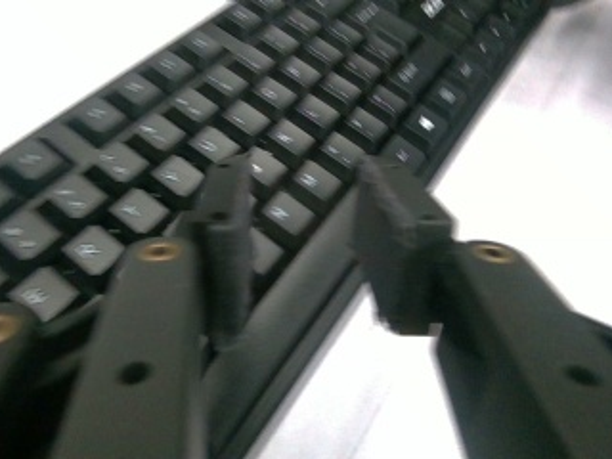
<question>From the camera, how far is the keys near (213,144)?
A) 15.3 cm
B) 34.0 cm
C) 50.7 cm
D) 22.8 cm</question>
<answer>A</answer>
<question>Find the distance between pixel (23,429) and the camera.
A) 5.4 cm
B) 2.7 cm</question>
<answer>A</answer>
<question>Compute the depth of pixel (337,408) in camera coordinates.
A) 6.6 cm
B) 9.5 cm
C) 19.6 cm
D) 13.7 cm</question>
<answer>D</answer>
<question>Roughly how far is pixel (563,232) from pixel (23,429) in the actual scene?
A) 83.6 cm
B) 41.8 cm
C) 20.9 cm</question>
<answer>C</answer>
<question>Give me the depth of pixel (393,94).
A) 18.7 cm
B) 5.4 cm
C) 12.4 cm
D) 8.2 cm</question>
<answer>A</answer>
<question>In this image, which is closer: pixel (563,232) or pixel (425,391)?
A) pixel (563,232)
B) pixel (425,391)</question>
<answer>B</answer>
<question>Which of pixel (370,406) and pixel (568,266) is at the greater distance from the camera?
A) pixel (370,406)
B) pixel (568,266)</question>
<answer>B</answer>
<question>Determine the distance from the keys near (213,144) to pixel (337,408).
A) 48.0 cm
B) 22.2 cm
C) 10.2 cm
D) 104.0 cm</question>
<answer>C</answer>
